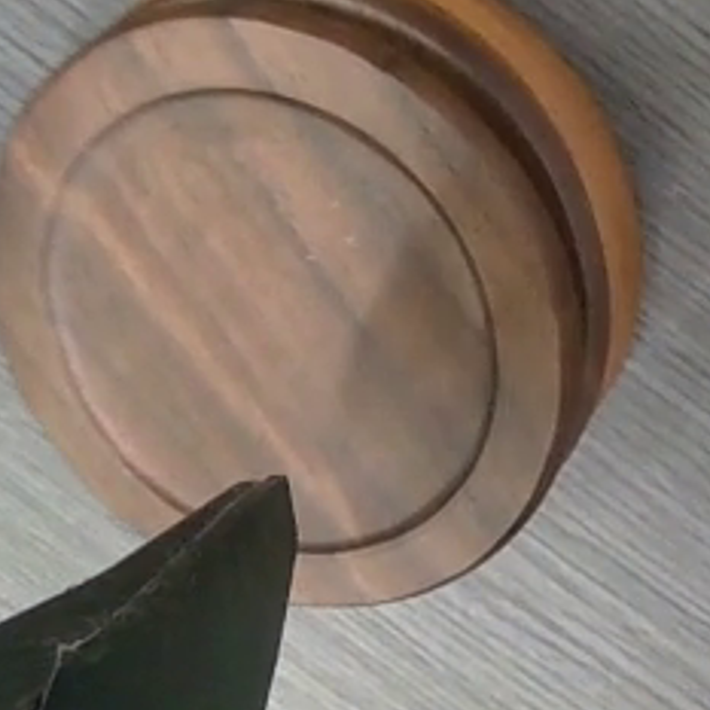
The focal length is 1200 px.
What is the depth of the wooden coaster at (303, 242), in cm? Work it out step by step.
Physical size ≈ 8.8 cm
Opposite edges: (21, 116), (597, 403)
Size in the image = sqrt((597 - 21)^2 + (403 - 116)^2) = 644 px
Distance from the camera = focal length * physical size / size in the image = 1200 * 8.8 / 644 = 16.4 cm
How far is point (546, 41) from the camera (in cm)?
16.8
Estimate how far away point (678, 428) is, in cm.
19.0
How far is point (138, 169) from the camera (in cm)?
16.1
